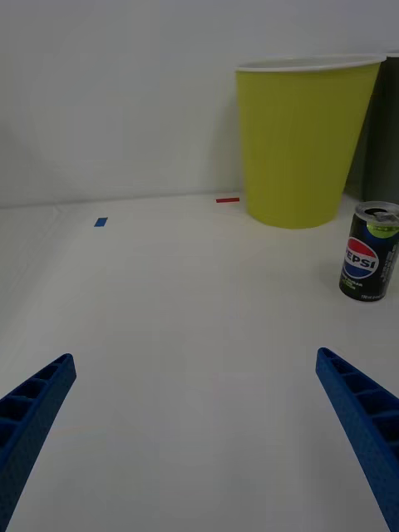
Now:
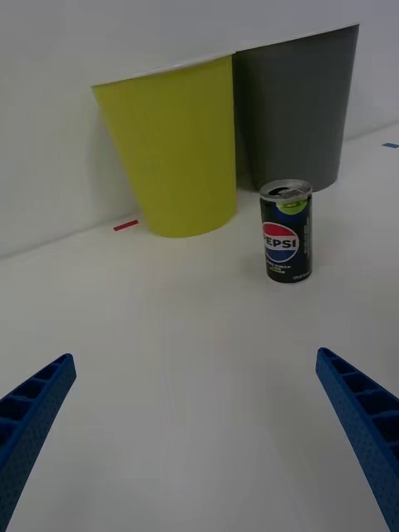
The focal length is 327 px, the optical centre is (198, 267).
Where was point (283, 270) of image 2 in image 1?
[354, 286]
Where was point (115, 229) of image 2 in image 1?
[217, 200]
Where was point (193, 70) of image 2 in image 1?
[334, 74]
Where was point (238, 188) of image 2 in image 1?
[344, 195]
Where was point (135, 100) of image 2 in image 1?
[270, 92]
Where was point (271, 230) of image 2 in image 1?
[354, 246]
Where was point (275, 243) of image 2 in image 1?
[354, 259]
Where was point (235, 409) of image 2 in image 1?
[263, 382]
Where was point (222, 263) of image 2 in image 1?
[301, 262]
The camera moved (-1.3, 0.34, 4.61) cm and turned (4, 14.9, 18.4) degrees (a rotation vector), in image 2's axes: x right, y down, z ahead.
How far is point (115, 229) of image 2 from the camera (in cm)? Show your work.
Same point in image 1: (217, 200)
Lens distortion: small
Corrected for the turn = (217, 200) rotated by (-4, -14.9, -18.4) degrees = (114, 233)
Disparity in y = 233 - 229 = 4 px, too small to triangulate
Depth ≈ 59.7 cm
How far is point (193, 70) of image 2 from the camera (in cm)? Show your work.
Same point in image 1: (334, 74)
Lens distortion: small
Corrected for the turn = (334, 74) rotated by (-4, -14.9, -18.4) degrees = (183, 94)
Disparity in y = 94 - 70 = 24 px
Pixels from centre = 94 - 267 = -173 px
Depth = (focal length × move down - pixels from centre × move ahead) / disparity = (327 × 0.34 - (-173) × 4.61) / 24 = (111.18 - (-797.53)) / 24 = 908.71 / 24 = 37.9 cm
